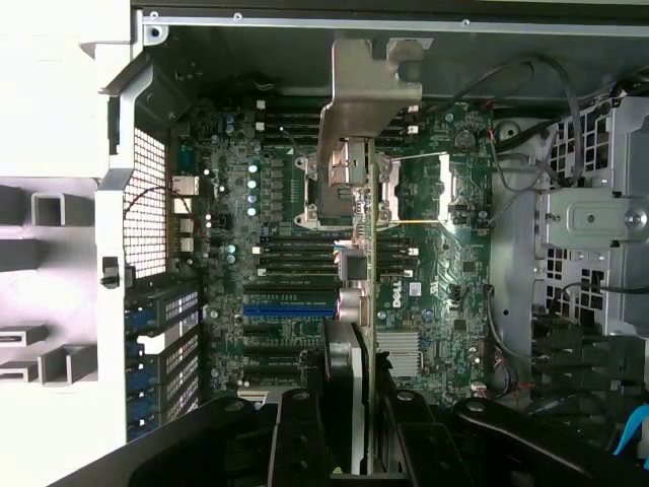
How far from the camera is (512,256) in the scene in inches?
16.01

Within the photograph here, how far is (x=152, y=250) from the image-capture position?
1.063ft

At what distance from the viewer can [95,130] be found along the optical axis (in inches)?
15.83

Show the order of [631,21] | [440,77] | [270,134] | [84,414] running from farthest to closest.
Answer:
1. [84,414]
2. [270,134]
3. [440,77]
4. [631,21]

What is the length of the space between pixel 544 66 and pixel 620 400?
0.276m

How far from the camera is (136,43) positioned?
0.238 m

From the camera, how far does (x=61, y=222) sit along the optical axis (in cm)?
36.3

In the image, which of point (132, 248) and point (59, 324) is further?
point (59, 324)

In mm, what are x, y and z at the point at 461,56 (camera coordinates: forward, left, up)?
(295, -103, 143)

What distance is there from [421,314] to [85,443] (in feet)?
1.232

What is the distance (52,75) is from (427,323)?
453 mm

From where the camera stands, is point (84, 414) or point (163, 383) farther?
point (84, 414)

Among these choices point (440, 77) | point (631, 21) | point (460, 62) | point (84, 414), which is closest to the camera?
point (631, 21)

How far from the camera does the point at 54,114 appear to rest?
0.401m

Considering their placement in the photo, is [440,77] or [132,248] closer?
[132,248]

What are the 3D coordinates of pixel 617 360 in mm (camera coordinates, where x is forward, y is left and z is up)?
(323, -240, -92)

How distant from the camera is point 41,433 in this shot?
41.5 cm

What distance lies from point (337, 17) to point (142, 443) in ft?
0.800

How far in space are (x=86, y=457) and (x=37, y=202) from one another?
26.9cm

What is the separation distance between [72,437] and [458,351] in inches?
16.20

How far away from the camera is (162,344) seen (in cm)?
29.3

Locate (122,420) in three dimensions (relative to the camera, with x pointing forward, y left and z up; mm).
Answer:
(243, 124, -106)

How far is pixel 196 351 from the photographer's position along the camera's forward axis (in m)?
0.378
